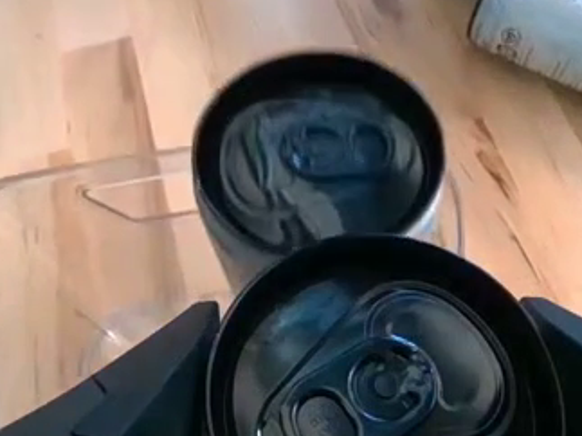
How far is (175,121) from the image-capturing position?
327 mm

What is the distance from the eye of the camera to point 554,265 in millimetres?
280

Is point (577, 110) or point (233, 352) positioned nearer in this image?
point (233, 352)

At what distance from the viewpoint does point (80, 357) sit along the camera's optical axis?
10.78 inches

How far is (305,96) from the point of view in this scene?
0.452ft

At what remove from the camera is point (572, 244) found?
285mm

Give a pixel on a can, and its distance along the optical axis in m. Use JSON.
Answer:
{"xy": [361, 388], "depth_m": 0.090}

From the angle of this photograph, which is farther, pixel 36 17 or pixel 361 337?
pixel 36 17

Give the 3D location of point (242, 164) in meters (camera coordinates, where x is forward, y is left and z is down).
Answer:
(0.130, 0.011, -0.012)

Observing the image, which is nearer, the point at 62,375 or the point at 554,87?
the point at 62,375

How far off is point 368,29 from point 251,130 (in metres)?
0.241

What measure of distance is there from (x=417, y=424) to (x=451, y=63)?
28.5 cm

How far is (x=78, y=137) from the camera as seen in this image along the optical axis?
0.326 metres

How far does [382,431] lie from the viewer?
0.284 ft

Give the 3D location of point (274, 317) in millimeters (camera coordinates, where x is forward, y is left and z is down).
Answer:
(99, 3, 17)

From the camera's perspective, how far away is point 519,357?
95mm

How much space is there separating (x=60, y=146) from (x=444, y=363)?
0.284m

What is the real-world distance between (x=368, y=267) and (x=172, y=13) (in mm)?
304
